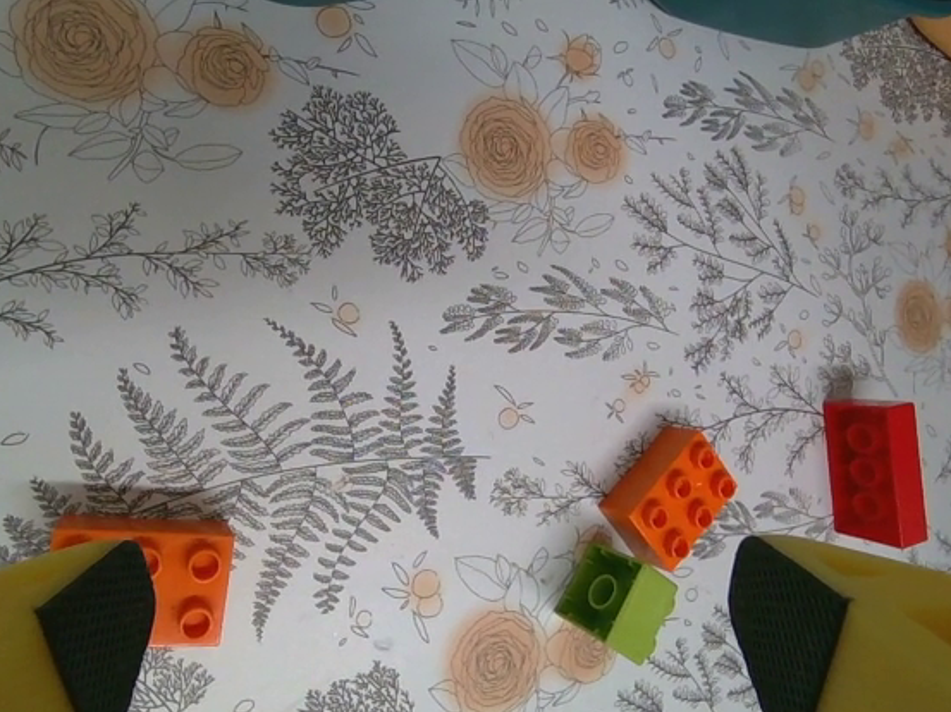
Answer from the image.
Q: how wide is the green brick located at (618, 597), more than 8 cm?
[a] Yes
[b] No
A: b
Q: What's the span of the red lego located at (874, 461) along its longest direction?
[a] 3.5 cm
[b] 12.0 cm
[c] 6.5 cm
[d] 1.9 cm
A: c
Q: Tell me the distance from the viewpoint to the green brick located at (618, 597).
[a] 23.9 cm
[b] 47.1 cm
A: a
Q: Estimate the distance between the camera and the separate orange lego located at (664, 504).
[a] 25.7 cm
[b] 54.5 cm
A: a
